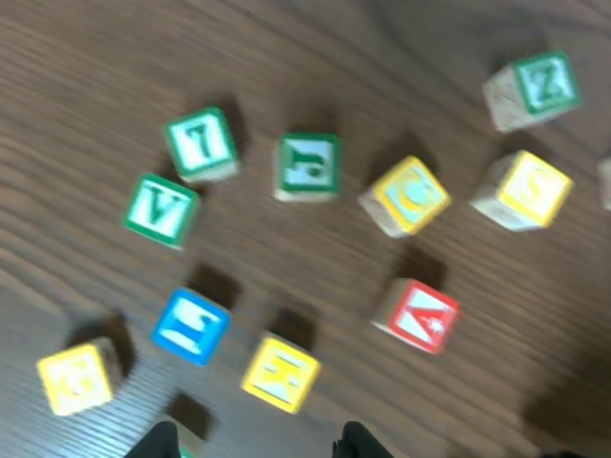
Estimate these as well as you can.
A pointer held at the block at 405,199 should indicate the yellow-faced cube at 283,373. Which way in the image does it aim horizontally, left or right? Left
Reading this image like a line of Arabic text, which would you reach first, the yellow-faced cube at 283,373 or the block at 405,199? The block
